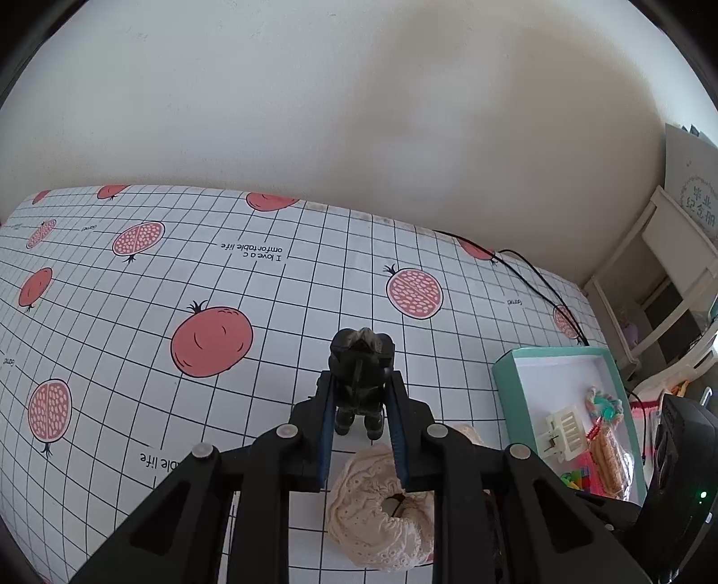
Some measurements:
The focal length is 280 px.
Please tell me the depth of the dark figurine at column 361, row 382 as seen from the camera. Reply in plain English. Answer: From where the picture was taken, the dark figurine at column 361, row 382 is about 103 mm away.
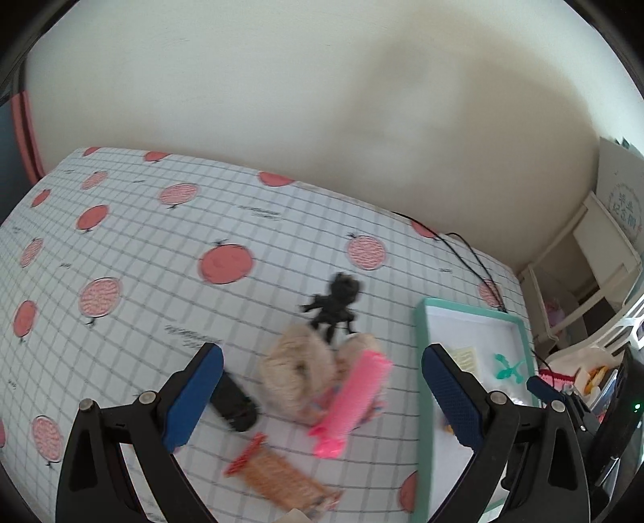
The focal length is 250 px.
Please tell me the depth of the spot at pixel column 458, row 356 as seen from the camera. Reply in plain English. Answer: From where the picture was taken, the spot at pixel column 458, row 356 is about 260 mm away.
